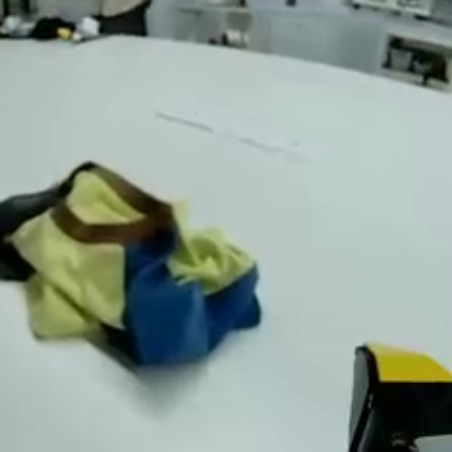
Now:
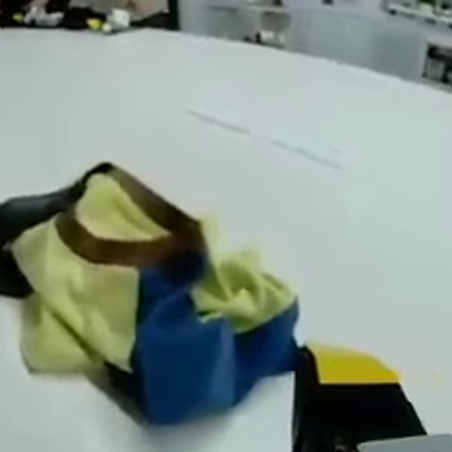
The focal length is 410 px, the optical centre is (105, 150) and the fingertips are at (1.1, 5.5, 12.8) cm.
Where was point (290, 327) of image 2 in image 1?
[251, 288]
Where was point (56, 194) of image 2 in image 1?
[48, 191]
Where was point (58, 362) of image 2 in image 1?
[61, 328]
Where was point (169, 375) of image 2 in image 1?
[153, 328]
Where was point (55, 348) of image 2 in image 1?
[57, 317]
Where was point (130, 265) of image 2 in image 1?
[115, 243]
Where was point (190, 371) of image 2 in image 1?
[170, 325]
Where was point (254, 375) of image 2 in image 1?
[222, 328]
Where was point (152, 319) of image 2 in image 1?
[137, 285]
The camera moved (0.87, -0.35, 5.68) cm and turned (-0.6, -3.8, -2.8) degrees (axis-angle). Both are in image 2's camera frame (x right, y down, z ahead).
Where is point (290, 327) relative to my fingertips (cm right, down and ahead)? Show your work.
Match in image 1: (251, 288)
Lens distortion: too large to triangulate
Estimated depth ~ 22.2 cm
Right of the camera ~ 11.7 cm
Down from the camera ~ 11.1 cm
Offset = (right, down, depth) - fingertips = (11.7, 11.1, 22.2) - (1.1, 5.5, 12.8) = (10.6, 5.6, 9.4) cm
Would closing now pinch that exact spot? no
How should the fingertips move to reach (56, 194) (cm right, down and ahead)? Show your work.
Match in image 1: (48, 191)
Lens distortion: too large to triangulate
Estimated depth ~ 34.6 cm
Right of the camera = (x - centre x) * depth / focal length = (56 - 105) * 34.6 / 410 = -4.1 cm
Down from the camera = (y - centre y) * depth / focal length = (194 - 150) * 34.6 / 410 = 3.7 cm
Offset = (right, down, depth) - fingertips = (-4.1, 3.7, 34.6) - (1.1, 5.5, 12.8) = (-5.2, -1.8, 21.8) cm
Would closing now pinch that exact spot? no
